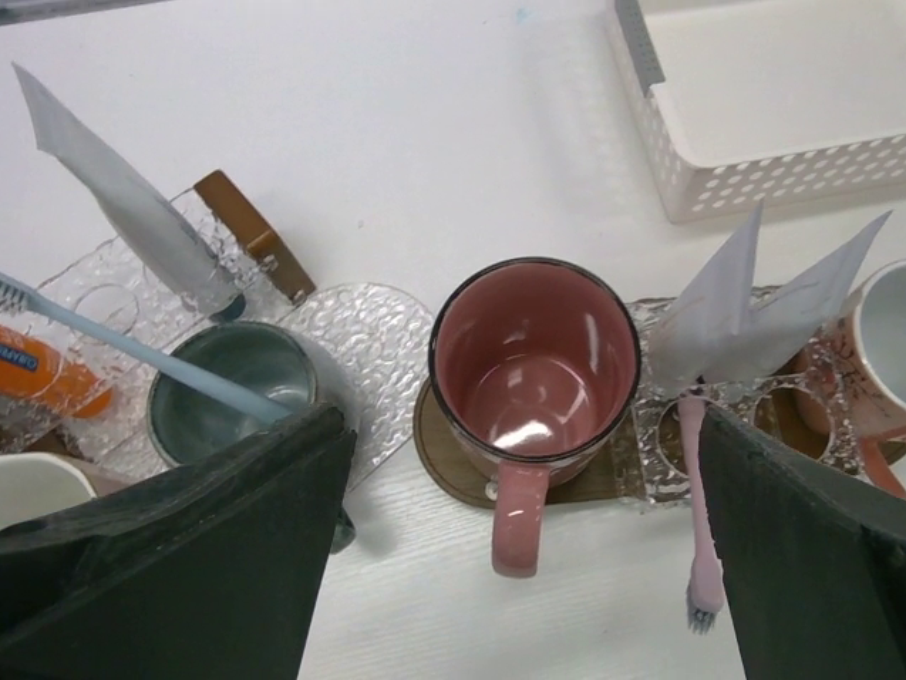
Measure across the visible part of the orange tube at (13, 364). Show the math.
Real size ≈ 3.0 cm
Endpoints: (2, 393), (26, 336)
Apparent size = √((26 − 2)² + (393 − 336)²) = 62 px
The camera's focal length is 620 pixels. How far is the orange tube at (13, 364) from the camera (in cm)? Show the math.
Distance = focal length × real size ÷ apparent size = 620 × 3.0 ÷ 62 = 30.0 cm
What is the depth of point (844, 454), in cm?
27.7
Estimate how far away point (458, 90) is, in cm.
46.9
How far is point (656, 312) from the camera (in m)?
0.30
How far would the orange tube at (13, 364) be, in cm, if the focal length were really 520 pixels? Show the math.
Distance = focal length × real size ÷ apparent size = 520 × 3.0 ÷ 62 = 25.2 cm
